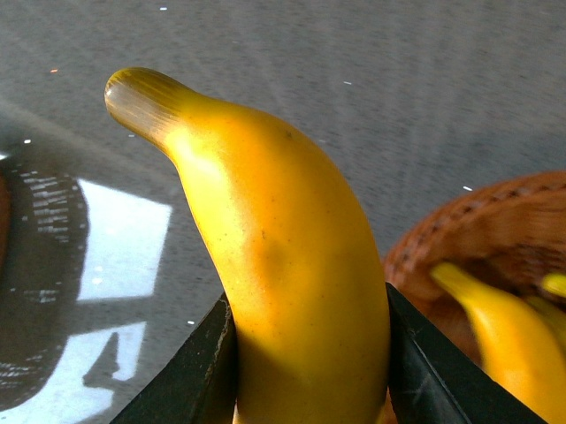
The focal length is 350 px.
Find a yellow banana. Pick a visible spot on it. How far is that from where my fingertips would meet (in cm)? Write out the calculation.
Where the fingertips would meet: at (310, 295), depth ≈ 10.0 cm
Yellow banana: at (523, 359), depth ≈ 19.2 cm
Ahead = object depth - fingertip depth = 19.2 - 10.0 = 9.2 cm
Right of the fingertips ≈ 12.4 cm
Down from the fingertips ≈ 5.7 cm
Straight-line distance = sqrt(ahead^2 + right^2 + down^2) = sqrt(9.2^2 + 12.4^2 + 5.7^2) = 16.5 cm
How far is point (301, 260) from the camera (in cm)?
7.5
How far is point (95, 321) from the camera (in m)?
0.33
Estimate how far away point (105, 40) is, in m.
0.39
